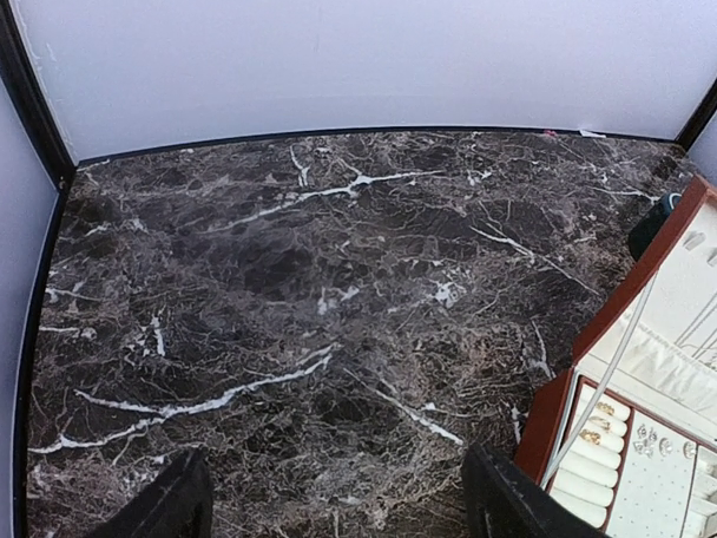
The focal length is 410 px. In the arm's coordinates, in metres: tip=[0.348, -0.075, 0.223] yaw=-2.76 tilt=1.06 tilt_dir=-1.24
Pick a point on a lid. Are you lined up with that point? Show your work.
Lid: at (665, 372)
Going straight down, the gripper lands at: (312, 502)
Offset right in the image ~ 0.288 m
Offset up in the image ~ 0.057 m
Image right, in the arm's axes = (cos(yaw), sin(yaw)) = (cos(-2.76), sin(-2.76)) = (-0.928, -0.372)
Image up, in the arm's axes = (-sin(yaw), cos(yaw)) = (0.372, -0.928)
Move = offset right * image right + offset up * image up = 0.288 * (-0.928, -0.372) + 0.057 * (0.372, -0.928) = (-0.246, -0.160) m
Goal = tip + move = (0.348, -0.075) + (-0.246, -0.160) = (0.102, -0.235) m
Distance to move = sqrt((-0.246)**2 + (-0.160)**2) = 0.293 m
Lined up (within 0.02 m)? 0.293 >= 0.02, so no
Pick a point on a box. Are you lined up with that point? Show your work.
Box: at (637, 473)
Going straight down, the gripper lands at: (312, 502)
Offset right in the image ~ 0.245 m
Offset up in the image ~ -0.016 m (measured parallel to the ground, though from here the point appears above the landing spot)
Image right, in the arm's axes = (cos(yaw), sin(yaw)) = (cos(-2.76), sin(-2.76)) = (-0.928, -0.372)
Image up, in the arm's axes = (-sin(yaw), cos(yaw)) = (0.372, -0.928)
Move = offset right * image right + offset up * image up = 0.245 * (-0.928, -0.372) + (-0.016) * (0.372, -0.928) = (-0.233, -0.076) m
Goal = tip + move = (0.348, -0.075) + (-0.233, -0.076) = (0.115, -0.151) m
Distance to move = sqrt((-0.233)**2 + (-0.076)**2) = 0.245 m
Lined up (within 0.02 m)? 0.245 >= 0.02, so no
